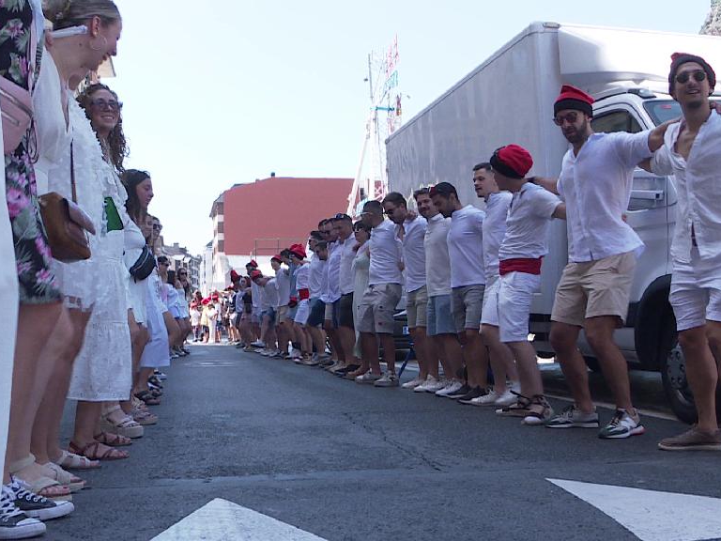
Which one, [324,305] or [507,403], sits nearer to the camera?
[507,403]

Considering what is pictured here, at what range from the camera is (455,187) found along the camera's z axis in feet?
35.0

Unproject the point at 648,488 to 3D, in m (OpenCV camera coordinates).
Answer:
(1.09, 0.83, 3.72)

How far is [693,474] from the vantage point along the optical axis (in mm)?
4072

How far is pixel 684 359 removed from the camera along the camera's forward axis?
5.27 metres

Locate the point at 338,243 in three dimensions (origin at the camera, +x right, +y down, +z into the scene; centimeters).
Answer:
(-31, -37, 1395)

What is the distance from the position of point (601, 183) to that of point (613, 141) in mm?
266

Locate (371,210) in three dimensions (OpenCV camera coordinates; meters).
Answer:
(0.13, -0.69, 11.54)

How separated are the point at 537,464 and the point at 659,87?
3946mm

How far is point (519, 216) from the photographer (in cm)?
722

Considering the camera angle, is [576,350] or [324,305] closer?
[576,350]

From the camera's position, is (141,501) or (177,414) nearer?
(141,501)

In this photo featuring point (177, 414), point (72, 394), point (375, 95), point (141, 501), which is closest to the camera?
point (141, 501)

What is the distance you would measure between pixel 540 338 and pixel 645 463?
4.31 meters

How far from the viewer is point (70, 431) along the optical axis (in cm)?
701

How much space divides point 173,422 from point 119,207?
254 cm

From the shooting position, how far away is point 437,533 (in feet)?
10.0

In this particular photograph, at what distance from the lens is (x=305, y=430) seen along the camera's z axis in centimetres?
645

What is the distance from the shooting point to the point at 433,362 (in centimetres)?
1012

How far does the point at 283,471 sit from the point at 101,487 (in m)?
0.85

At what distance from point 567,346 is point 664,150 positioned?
58.6 inches

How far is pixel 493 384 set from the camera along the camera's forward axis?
10097 mm

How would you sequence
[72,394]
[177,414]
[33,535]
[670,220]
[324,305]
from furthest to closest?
[324,305] → [177,414] → [670,220] → [72,394] → [33,535]
